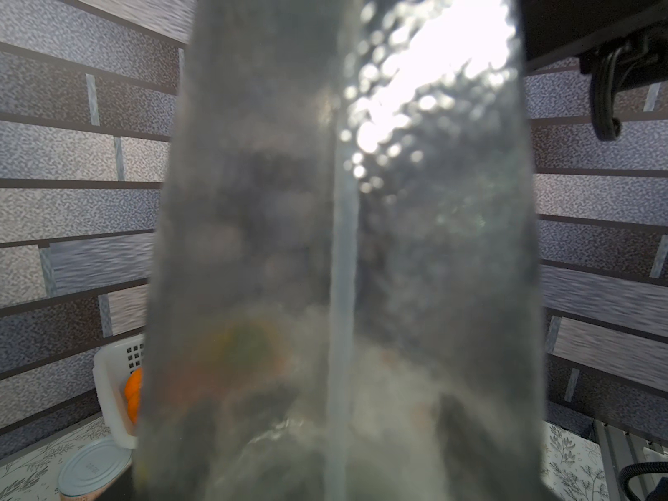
From the lens, the tin can located at column 90, row 468 is about 338 millimeters away.
Comparing point column 96, row 88 with point column 543, row 56, the nearer to the camera is point column 543, row 56.
Of the two, point column 548, row 56 and point column 610, row 222, the farther is point column 610, row 222.
Relative to the camera, point column 646, row 101 sits at a depth of 483 millimeters.
